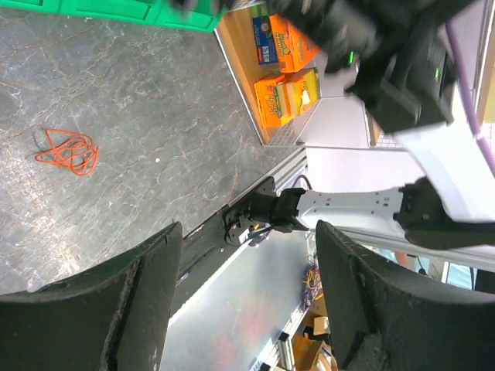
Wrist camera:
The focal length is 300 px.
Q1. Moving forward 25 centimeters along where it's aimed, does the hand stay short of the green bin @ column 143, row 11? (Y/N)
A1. Y

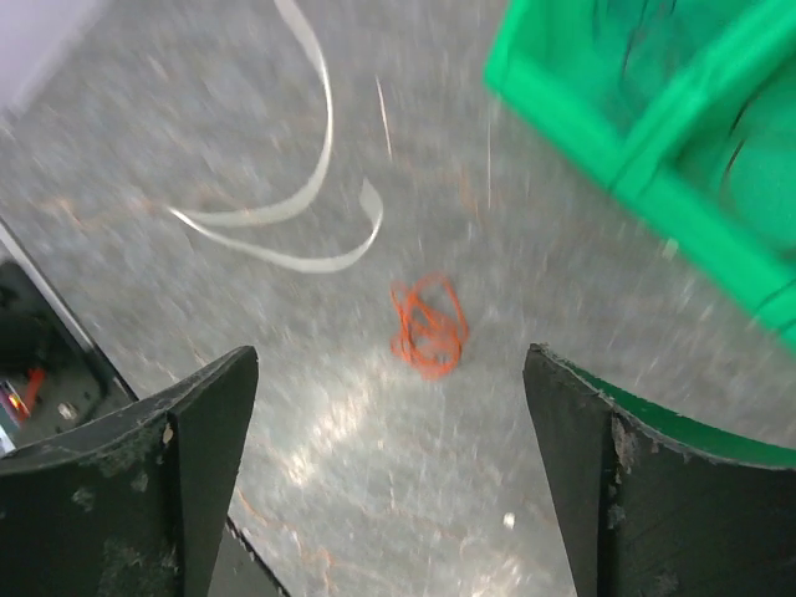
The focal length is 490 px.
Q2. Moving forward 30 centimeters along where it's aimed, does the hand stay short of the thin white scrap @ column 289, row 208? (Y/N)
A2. N

